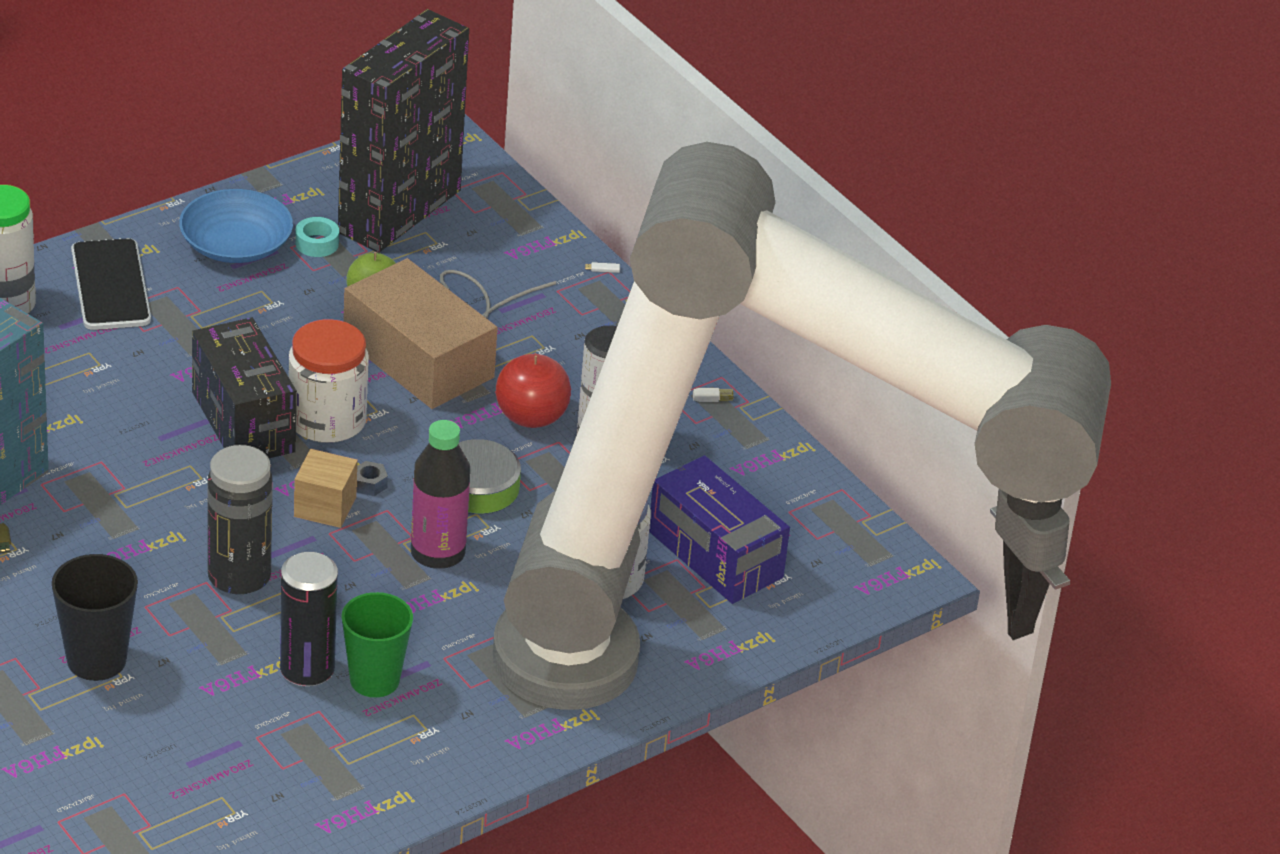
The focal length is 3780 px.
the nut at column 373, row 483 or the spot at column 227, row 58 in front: The nut at column 373, row 483
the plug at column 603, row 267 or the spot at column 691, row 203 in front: The spot at column 691, row 203
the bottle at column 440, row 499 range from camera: 3.72 m
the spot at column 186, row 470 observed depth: 3.86 m
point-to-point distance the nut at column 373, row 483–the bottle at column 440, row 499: 0.15 m
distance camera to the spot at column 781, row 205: 4.05 m
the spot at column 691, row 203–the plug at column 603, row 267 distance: 0.90 m
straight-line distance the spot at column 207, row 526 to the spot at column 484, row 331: 0.37 m
